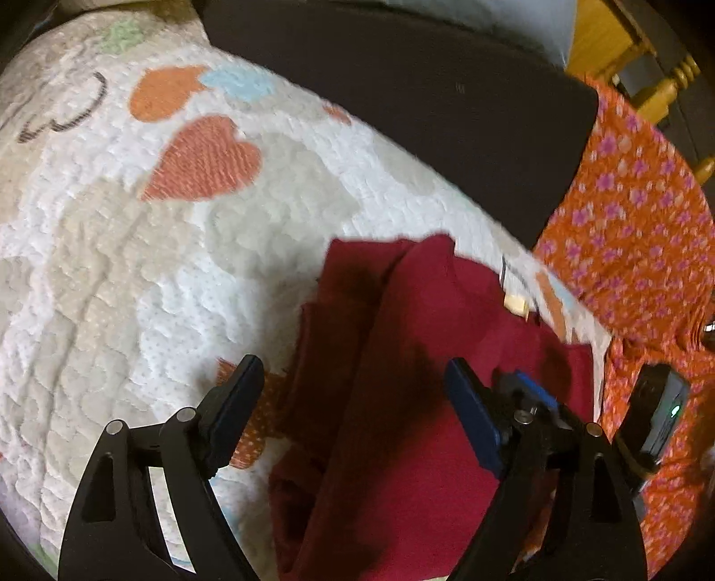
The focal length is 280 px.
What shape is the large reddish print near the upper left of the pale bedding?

It is shaped like a heart.

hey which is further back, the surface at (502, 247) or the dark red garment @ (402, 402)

the surface at (502, 247)

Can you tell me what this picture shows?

A dark red cloth item lies bunched up on a pale quilted cover with colourful prints, with black gripper fingers in front of it and an orange floral fabric off to the right.

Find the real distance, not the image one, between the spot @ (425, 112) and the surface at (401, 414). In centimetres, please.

32.1 cm

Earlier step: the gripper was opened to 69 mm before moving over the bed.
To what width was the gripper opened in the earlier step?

The gripper was opened to 69 mm.

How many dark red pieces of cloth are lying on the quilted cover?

There is one dark red piece of cloth on the quilted cover.

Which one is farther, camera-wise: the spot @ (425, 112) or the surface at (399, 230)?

the spot @ (425, 112)

